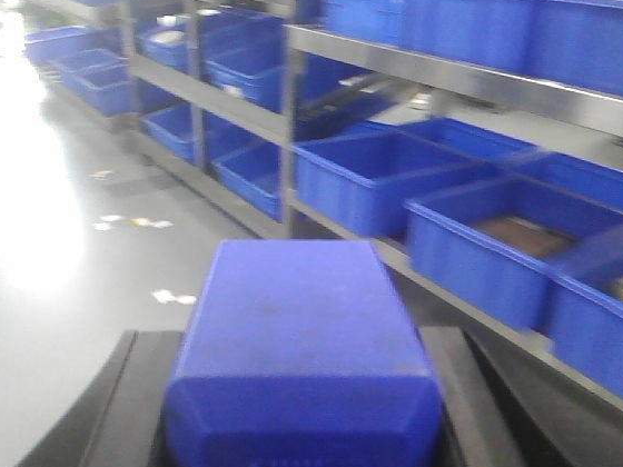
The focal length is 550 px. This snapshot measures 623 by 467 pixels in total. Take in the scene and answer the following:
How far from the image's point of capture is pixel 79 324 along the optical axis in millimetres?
1965

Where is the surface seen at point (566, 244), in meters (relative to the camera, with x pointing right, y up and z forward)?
(0.644, -0.026, 1.416)

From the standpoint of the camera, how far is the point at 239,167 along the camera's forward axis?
248.7cm

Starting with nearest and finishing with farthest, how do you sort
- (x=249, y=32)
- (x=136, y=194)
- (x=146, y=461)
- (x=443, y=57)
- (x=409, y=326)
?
(x=146, y=461) → (x=409, y=326) → (x=443, y=57) → (x=249, y=32) → (x=136, y=194)

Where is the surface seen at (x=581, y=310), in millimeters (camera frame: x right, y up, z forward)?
(500, -143, 1046)

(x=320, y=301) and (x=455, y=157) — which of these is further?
(x=455, y=157)

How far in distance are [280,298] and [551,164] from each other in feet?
5.47

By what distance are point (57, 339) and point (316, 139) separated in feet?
3.61

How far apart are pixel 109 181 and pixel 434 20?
2405mm

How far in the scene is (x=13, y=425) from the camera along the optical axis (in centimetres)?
159.5

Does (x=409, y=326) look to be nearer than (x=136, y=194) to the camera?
Yes

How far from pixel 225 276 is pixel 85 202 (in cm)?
296.8

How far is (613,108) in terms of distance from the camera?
3.009ft

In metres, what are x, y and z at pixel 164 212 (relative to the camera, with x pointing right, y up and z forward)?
(-0.748, 0.105, 2.775)

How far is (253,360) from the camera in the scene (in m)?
0.09

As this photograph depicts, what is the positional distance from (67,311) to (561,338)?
1639 millimetres

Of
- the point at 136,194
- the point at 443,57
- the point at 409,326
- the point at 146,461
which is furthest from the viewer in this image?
the point at 136,194

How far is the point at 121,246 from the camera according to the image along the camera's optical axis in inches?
97.79

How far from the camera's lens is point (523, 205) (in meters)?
1.52

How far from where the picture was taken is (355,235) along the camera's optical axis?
1659mm

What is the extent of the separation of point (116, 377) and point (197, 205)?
278.9cm

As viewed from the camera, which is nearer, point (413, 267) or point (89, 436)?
point (89, 436)

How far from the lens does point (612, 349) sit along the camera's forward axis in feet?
3.34
